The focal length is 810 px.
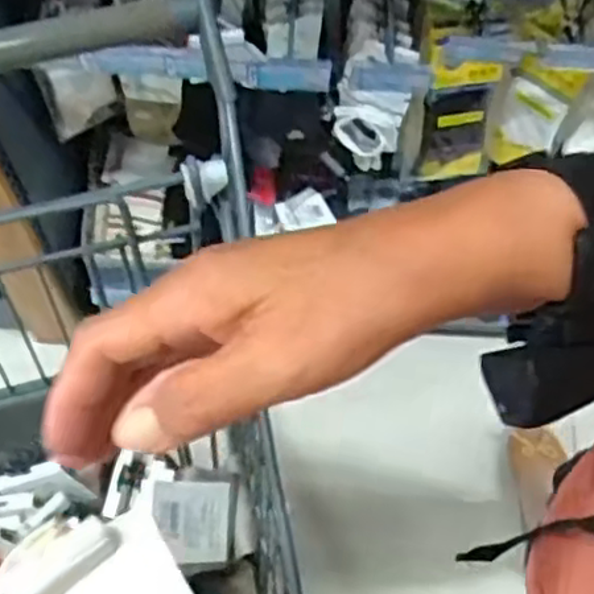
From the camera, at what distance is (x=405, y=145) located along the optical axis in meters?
1.06

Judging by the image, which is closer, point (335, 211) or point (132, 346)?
point (132, 346)

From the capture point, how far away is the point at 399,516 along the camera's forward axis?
1273mm

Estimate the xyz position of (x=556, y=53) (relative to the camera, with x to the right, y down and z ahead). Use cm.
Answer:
(27.6, -26.0, 87.5)

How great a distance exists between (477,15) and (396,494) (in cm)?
71.4

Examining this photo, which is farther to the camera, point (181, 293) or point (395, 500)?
point (395, 500)

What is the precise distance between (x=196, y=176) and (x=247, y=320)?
0.29 meters

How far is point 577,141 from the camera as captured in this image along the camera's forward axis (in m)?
1.10

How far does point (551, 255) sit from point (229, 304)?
0.11m

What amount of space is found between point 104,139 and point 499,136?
56.4cm

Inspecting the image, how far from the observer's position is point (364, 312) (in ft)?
0.90

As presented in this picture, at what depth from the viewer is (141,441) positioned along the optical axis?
0.915ft

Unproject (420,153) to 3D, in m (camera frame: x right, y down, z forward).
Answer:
(0.162, -0.188, 1.073)

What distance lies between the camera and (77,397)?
29.7cm

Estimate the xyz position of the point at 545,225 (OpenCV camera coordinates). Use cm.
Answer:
(8.6, -2.5, 28.4)

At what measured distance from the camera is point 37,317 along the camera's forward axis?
133.6 centimetres

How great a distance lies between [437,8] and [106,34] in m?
0.49

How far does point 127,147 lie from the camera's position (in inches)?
47.34

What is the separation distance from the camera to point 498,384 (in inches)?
12.83

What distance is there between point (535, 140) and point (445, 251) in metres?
0.83

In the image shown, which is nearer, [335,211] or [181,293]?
[181,293]
